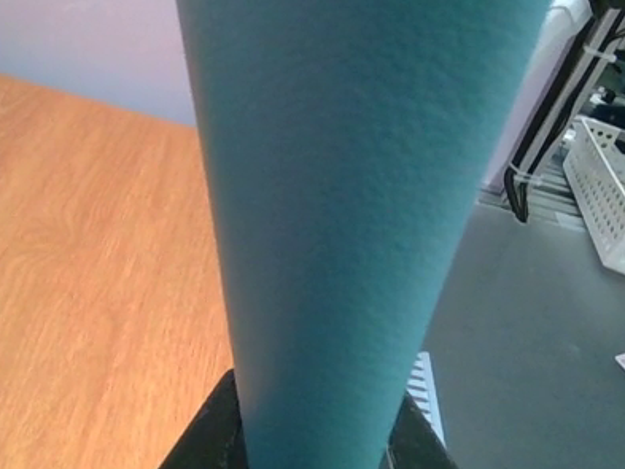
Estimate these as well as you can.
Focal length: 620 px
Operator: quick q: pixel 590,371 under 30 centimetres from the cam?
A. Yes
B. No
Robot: B
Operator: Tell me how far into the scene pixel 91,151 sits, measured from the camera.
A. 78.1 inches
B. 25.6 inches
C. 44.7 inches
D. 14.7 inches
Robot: B
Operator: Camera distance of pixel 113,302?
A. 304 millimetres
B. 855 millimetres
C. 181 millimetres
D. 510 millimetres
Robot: D
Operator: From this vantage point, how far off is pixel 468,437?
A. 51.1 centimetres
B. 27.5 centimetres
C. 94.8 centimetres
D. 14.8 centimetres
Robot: A
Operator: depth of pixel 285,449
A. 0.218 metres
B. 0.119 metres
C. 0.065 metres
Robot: C
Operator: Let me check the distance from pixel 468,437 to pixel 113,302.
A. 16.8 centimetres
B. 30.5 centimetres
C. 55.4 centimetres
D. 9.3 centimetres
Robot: B
